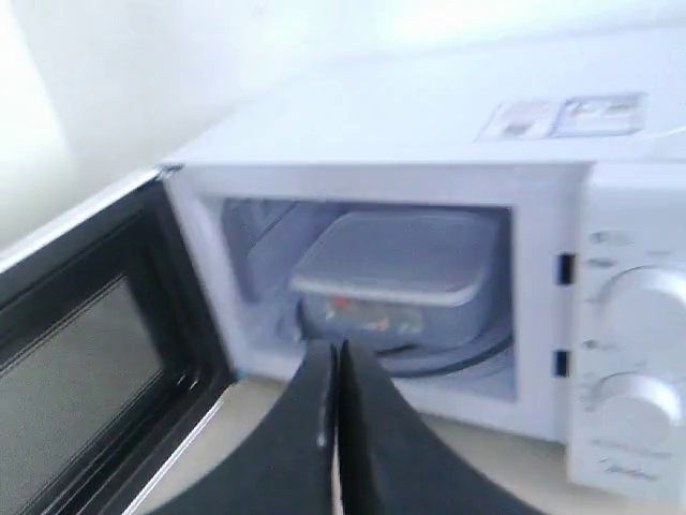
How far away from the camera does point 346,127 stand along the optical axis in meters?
0.440

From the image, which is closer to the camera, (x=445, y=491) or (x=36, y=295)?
(x=445, y=491)

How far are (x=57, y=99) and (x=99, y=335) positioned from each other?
681mm

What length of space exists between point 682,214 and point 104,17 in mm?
842

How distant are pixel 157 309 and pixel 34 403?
12.7cm

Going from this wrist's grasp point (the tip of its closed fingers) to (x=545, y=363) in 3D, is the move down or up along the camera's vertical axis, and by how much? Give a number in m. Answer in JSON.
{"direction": "down", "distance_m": 0.057}

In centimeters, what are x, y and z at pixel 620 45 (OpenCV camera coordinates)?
(24.0, -16.3, 46.0)

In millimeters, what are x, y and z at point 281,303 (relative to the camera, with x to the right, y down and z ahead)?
(-68, 78, 601)

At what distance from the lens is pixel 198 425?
0.542 metres

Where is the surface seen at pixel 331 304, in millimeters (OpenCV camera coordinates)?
(-9, 67, 510)

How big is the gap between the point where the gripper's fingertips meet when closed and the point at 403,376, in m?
0.370

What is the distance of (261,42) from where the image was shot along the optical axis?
0.730 metres

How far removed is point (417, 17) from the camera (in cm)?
61.4

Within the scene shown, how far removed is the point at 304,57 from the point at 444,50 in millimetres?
202

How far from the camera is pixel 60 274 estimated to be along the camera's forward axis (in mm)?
413

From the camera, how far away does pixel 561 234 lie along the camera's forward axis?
304 millimetres

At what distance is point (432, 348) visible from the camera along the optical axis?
0.483 meters

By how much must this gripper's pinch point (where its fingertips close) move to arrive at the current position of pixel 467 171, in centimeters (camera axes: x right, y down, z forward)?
(7.8, -7.1, 20.4)

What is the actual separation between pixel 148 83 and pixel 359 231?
0.493 m

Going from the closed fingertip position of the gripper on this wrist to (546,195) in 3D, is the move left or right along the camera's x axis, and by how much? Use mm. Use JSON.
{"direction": "right", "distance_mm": 114}

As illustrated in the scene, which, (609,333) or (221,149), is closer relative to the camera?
(609,333)

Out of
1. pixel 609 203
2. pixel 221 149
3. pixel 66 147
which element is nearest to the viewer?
pixel 609 203

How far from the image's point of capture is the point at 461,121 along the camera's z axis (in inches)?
15.35

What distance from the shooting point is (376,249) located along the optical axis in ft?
1.766

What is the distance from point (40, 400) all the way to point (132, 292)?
0.111 metres

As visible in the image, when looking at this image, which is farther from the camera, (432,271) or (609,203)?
(432,271)

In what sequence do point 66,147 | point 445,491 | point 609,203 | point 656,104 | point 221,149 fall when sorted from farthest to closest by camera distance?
point 66,147 → point 221,149 → point 656,104 → point 609,203 → point 445,491
